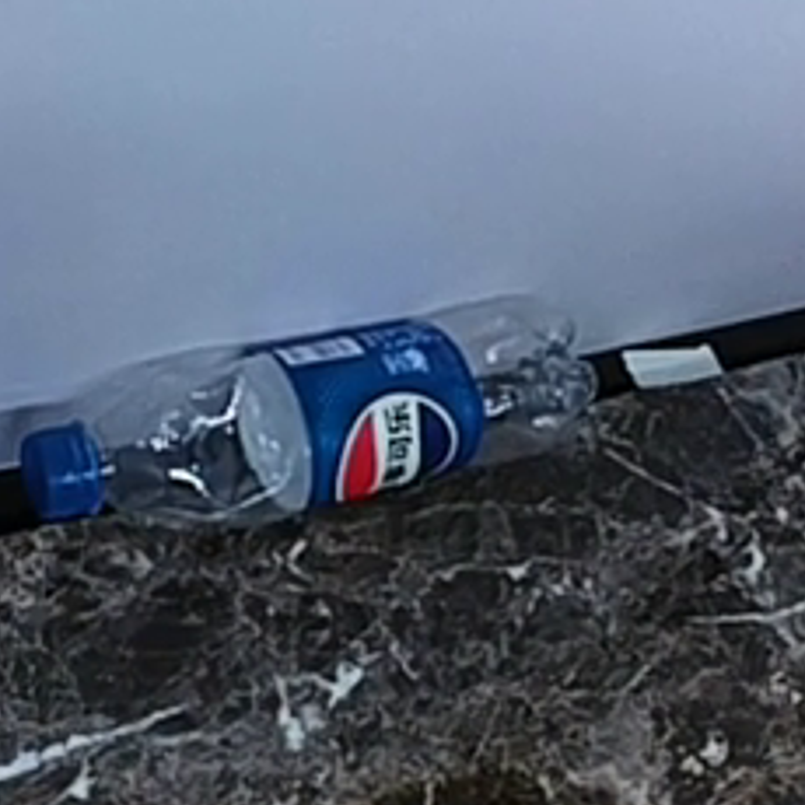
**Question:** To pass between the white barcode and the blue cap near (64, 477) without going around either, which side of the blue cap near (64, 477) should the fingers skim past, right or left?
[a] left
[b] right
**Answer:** b

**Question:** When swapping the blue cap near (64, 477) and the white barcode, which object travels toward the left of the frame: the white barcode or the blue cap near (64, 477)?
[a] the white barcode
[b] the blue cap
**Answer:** a

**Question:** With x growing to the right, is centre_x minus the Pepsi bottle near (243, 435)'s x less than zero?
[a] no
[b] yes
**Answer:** a

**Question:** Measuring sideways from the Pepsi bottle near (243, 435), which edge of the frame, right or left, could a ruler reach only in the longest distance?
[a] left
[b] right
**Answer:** b

